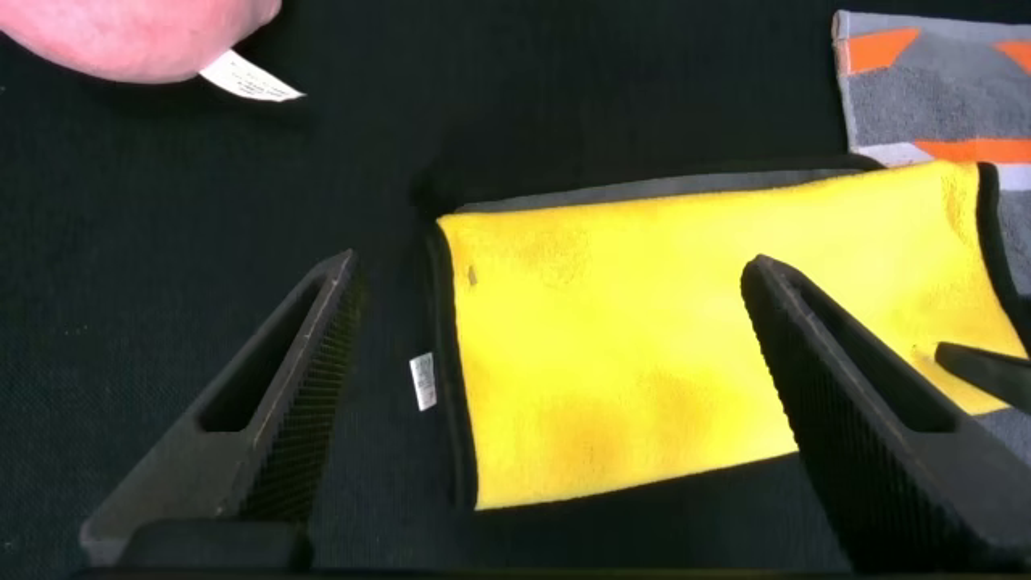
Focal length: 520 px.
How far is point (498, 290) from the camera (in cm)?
24.5
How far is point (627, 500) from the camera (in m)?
0.255
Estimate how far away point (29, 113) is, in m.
0.247
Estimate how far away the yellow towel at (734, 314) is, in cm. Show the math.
Real size ~ 13.2 cm
Endpoints: (719, 194), (754, 459)
Size in pixels = sqrt((754 - 719)**2 + (459 - 194)**2) = 267 px
Depth = focal length * real size / size in pixels = 520 * 13.2 / 267 = 25.7 cm
